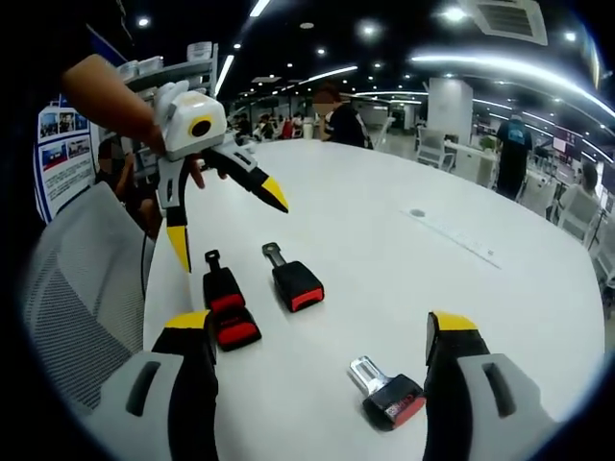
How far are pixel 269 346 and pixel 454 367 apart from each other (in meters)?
0.196

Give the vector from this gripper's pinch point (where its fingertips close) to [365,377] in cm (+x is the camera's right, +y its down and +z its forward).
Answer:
(5.1, 9.8, 3.9)

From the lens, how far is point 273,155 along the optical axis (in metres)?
1.219

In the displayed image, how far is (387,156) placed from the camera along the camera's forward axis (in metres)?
1.172

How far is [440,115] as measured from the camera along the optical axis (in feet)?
12.053

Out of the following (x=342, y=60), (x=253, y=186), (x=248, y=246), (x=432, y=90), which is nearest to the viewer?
(x=253, y=186)

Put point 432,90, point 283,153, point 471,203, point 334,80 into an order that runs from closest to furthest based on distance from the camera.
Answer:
point 471,203, point 283,153, point 432,90, point 334,80

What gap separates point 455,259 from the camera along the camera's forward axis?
0.318 meters

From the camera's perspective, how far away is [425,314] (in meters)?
0.228

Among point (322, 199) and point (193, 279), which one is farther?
point (322, 199)

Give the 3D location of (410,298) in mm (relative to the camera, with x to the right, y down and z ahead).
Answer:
(140, 104, 256)

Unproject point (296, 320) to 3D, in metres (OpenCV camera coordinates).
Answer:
(-0.022, 0.119, 0.237)

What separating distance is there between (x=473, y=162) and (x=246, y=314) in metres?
3.231

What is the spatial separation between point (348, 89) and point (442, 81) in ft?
9.899

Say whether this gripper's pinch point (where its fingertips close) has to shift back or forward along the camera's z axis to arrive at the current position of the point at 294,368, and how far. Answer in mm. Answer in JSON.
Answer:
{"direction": "forward", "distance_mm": 54}

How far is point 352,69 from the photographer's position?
4356 mm

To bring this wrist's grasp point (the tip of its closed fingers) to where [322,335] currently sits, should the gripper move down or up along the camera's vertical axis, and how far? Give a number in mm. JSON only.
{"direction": "down", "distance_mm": 69}

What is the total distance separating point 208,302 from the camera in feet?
0.757

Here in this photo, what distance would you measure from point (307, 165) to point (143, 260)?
2.561 feet

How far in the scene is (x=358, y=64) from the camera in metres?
4.112

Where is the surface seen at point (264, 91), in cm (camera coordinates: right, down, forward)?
(-158.9, -437.6, 541.7)

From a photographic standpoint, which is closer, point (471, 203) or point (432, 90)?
point (471, 203)

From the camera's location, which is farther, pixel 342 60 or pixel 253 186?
pixel 342 60

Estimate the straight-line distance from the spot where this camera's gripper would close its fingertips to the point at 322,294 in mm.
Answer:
136

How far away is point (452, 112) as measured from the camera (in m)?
3.402

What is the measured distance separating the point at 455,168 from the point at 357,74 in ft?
13.935

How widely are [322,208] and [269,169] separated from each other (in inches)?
19.00
